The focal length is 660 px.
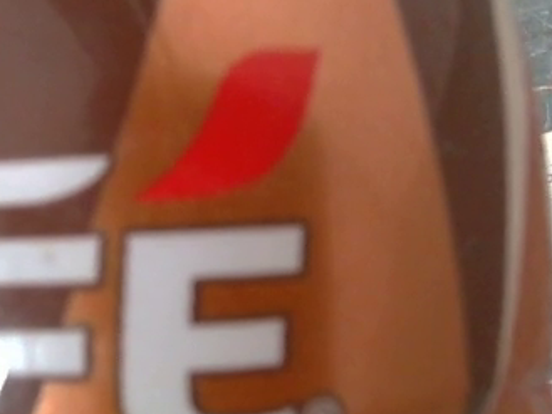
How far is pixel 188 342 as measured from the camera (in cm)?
4.8

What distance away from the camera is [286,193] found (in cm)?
5.1

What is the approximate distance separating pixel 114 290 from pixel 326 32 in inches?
1.03

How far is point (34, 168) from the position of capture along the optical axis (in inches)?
1.90

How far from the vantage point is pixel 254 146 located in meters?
0.051

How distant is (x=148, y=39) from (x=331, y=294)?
24 millimetres

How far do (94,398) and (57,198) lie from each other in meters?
0.015

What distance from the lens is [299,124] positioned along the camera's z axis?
52 millimetres

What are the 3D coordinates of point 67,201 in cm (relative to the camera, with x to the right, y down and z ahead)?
(-1.6, 0.0, 4.8)

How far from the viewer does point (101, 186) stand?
49mm

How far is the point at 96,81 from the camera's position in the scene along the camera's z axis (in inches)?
1.96

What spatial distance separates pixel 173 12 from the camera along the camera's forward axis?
0.051 m

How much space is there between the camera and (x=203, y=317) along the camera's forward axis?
48mm

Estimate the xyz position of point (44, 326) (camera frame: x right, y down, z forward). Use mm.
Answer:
(-17, 9, 47)

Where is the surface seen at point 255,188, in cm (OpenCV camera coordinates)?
(-0.2, -0.1, 5.1)

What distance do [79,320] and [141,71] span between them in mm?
20

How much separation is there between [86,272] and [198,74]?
1.8 centimetres
